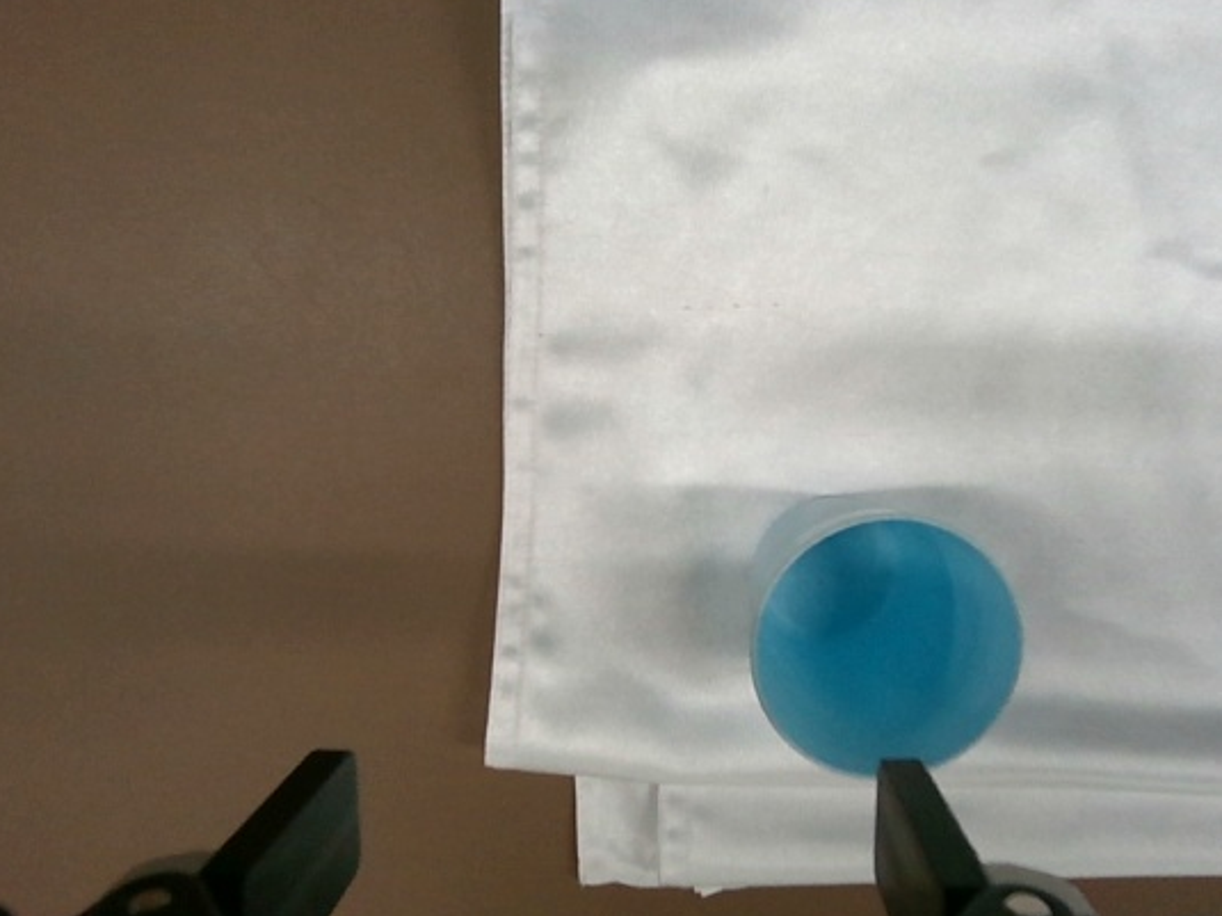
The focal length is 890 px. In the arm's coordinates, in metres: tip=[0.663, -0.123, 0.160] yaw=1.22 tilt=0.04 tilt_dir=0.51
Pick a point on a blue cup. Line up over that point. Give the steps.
Blue cup: pixel (887, 643)
Going straight down, the gripper lands at: (632, 588)
Offset right in the image ~ 0.090 m
Offset up in the image ~ -0.019 m
Image right, in the arm's axes = (cos(yaw), sin(yaw)) = (cos(1.22), sin(1.22)) = (0.344, 0.939)
Image up, in the arm's axes = (-sin(yaw), cos(yaw)) = (-0.939, 0.344)
Move = offset right * image right + offset up * image up = 0.090 * (0.344, 0.939) + (-0.019) * (-0.939, 0.344) = (0.049, 0.078) m
Target = tip + move = (0.663, -0.123) + (0.049, 0.078) = (0.712, -0.045) m
Distance to move = sqrt(0.049**2 + 0.078**2) = 0.092 m
Already lined up (within 0.02 m)? 0.092 >= 0.02, so no
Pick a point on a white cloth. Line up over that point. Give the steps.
White cloth: pixel (990, 215)
Going straight down, the gripper lands at: (632, 588)
Offset right in the image ~ 0.128 m
Offset up in the image ~ 0.130 m
Image right, in the arm's axes = (cos(yaw), sin(yaw)) = (cos(1.22), sin(1.22)) = (0.344, 0.939)
Image up, in the arm's axes = (-sin(yaw), cos(yaw)) = (-0.939, 0.344)
Move = offset right * image right + offset up * image up = 0.128 * (0.344, 0.939) + 0.130 * (-0.939, 0.344) = (-0.078, 0.165) m
Target = tip + move = (0.663, -0.123) + (-0.078, 0.165) = (0.585, 0.042) m
Distance to move = sqrt((-0.078)**2 + 0.165**2) = 0.183 m
Already lined up (within 0.02 m)? 0.183 >= 0.02, so no
